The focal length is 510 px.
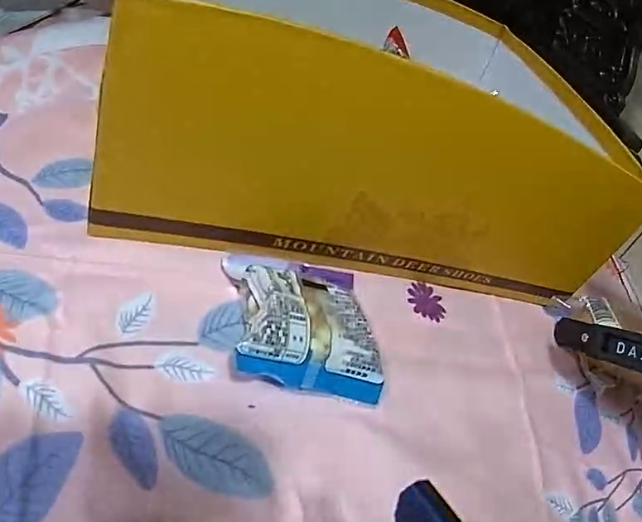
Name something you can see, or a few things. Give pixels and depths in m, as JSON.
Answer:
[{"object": "small blue-and-white snack packet", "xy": [309, 335], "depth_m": 0.205}, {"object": "tall yellow cardboard box", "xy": [338, 144], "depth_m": 0.211}]

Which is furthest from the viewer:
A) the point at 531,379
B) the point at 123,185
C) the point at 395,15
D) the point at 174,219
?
the point at 395,15

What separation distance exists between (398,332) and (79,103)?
0.791 feet

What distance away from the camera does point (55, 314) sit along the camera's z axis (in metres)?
0.187

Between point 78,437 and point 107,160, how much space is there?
112 mm

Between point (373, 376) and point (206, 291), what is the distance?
0.276 feet

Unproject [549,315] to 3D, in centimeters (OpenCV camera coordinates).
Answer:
(16.7, 3.2, 34.1)

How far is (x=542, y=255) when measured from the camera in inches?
11.66

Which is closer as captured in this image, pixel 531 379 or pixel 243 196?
pixel 243 196

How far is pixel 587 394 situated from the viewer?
303mm

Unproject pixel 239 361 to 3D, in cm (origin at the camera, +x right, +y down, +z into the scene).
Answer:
(-3.1, 3.9, 19.3)

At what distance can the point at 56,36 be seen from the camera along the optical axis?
338 millimetres

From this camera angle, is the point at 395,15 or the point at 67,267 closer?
the point at 67,267

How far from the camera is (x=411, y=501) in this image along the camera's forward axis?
0.108m

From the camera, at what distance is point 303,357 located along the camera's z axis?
20.1 cm

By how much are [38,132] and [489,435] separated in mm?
301

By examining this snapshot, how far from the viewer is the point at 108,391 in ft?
0.574

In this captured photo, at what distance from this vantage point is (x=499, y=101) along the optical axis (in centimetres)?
20.7
